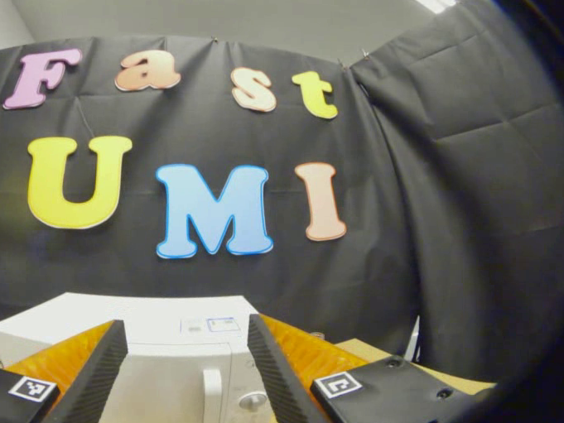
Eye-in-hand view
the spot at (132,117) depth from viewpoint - 75.8 centimeters
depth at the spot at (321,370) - 9.7 centimeters
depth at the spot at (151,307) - 44.6 centimeters
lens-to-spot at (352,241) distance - 99.5 centimeters
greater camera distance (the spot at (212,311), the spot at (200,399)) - The spot at (212,311)
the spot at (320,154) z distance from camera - 105.9 centimeters
